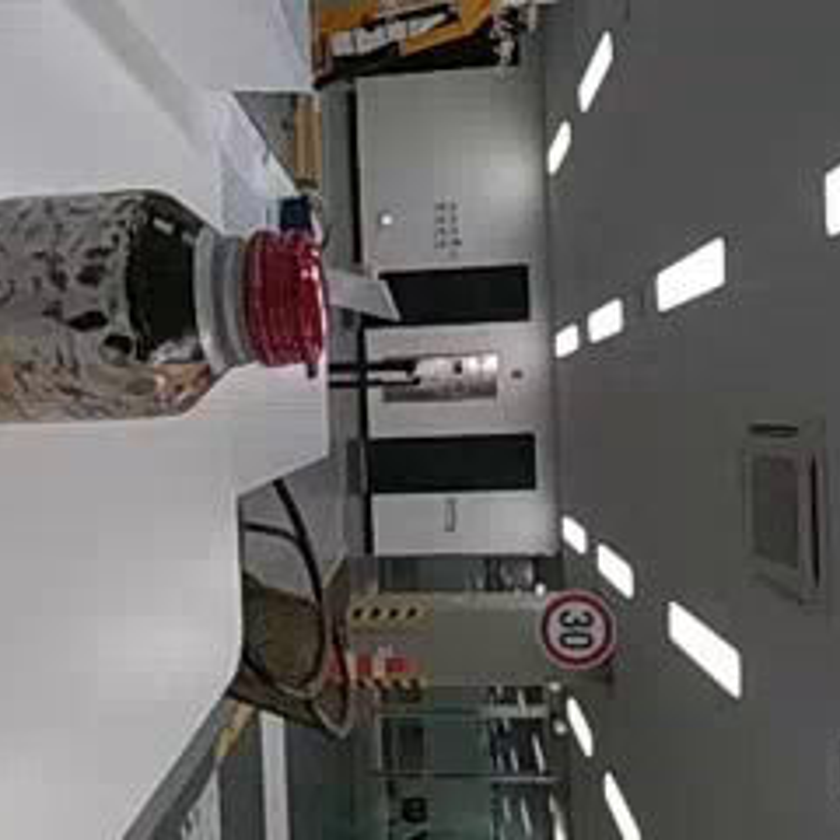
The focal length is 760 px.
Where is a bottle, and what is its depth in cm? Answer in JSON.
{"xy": [71, 306], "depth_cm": 19.2}
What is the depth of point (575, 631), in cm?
451.8
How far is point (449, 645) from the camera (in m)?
6.447
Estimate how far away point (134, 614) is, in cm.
41.8
